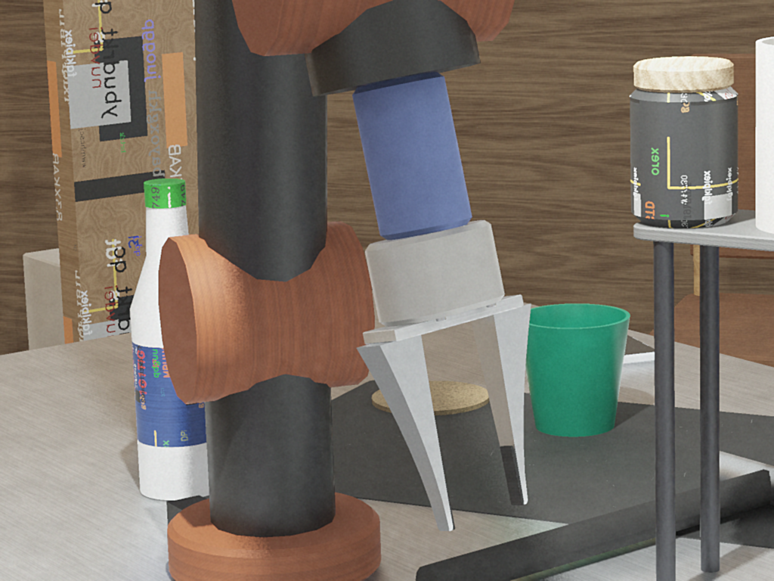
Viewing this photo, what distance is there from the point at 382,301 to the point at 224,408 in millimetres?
397

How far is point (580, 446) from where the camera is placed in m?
1.79

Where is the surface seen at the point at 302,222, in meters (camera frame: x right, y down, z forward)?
(-0.053, -0.042, 1.449)

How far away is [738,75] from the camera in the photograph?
3664 millimetres

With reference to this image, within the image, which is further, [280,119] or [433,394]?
[433,394]

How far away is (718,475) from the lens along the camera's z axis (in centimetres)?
148.9

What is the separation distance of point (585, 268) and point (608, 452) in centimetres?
314.3

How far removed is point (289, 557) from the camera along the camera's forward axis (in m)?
1.46

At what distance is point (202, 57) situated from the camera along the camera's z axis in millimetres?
1426

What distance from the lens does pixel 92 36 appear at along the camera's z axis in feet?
10.67

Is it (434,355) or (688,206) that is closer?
(688,206)

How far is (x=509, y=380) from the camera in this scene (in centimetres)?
114.2

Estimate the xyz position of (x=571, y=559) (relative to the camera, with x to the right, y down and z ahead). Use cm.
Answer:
(12.1, 17.6, 151.1)

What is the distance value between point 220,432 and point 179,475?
8.13 inches

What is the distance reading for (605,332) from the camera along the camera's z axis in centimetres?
179.6

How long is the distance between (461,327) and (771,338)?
4.358 feet

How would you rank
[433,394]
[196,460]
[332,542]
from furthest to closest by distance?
[433,394] > [196,460] > [332,542]
